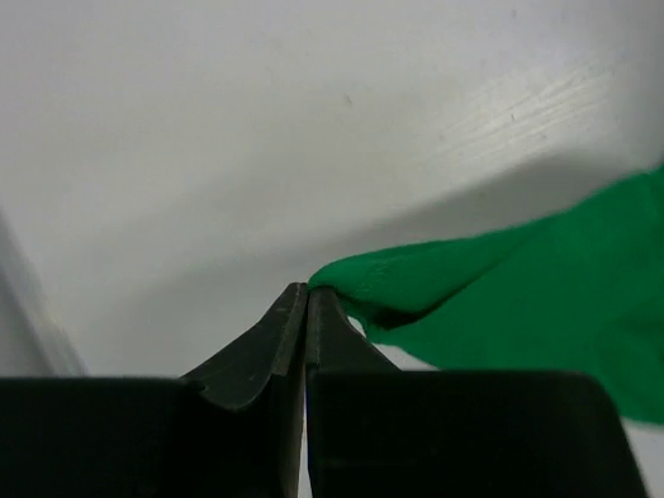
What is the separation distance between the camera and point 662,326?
34.2cm

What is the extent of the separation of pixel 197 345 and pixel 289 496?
35.3 centimetres

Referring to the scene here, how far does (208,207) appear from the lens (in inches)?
15.30

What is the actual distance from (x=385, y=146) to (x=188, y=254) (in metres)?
0.178

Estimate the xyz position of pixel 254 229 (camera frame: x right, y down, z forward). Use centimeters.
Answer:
(-6.1, -1.5, 38.9)

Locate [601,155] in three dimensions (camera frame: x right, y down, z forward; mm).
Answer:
(194, -68, 354)

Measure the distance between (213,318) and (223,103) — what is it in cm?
17.1

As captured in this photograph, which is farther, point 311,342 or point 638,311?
point 638,311

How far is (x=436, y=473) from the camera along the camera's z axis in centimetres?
2.9

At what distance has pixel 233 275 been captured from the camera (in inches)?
15.63

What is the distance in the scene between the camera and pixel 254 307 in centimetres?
40.0

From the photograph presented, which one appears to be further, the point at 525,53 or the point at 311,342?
the point at 525,53

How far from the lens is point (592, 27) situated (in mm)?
339

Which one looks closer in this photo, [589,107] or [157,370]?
[589,107]

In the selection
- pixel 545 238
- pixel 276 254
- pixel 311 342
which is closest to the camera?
pixel 311 342

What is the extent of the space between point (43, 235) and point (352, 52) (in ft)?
0.953

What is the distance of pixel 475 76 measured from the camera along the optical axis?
353 mm

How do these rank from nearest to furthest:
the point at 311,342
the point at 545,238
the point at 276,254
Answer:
1. the point at 311,342
2. the point at 545,238
3. the point at 276,254

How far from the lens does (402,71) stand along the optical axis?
35.7 centimetres

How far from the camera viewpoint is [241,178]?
382 millimetres

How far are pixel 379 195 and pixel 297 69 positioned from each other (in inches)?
4.41

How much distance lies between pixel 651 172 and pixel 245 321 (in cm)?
32.2

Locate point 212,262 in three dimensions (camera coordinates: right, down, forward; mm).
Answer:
(-96, 11, 397)
